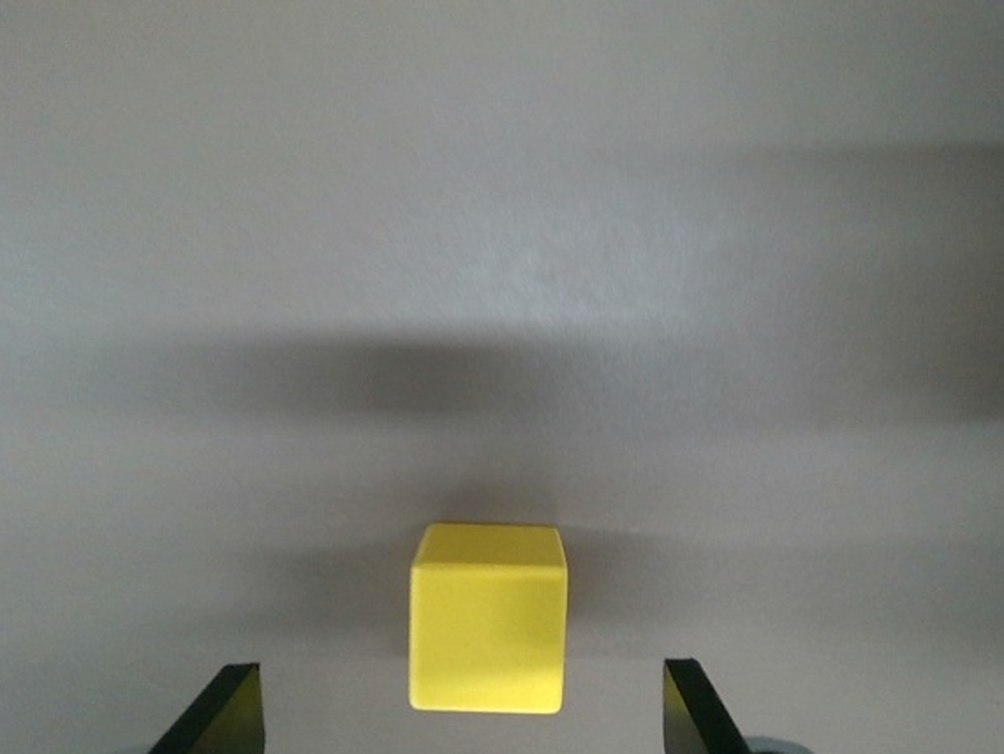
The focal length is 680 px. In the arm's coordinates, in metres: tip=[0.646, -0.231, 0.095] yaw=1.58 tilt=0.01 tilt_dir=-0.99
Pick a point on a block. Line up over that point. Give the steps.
Block: at (487, 617)
Spot straight below the gripper: (473, 592)
Gap right in the image ≈ 0.004 m
Gap up in the image ≈ -0.008 m
Image right, in the arm's axes = (cos(yaw), sin(yaw)) = (cos(1.58), sin(1.58)) = (-0.009, 1.000)
Image up, in the arm's axes = (-sin(yaw), cos(yaw)) = (-1.000, -0.009)
Move = gap right × image right + gap up × image up = 0.004 × (-0.009, 1.000) + (-0.008) × (-1.000, -0.009) = (0.008, 0.004) m
Goal = tip + move = (0.646, -0.231) + (0.008, 0.004) = (0.654, -0.227) m
Length of the move = √(0.008² + 0.004²) = 0.009 m
Lined up before moving (within 0.02 m)? 0.009 < 0.02, so yes
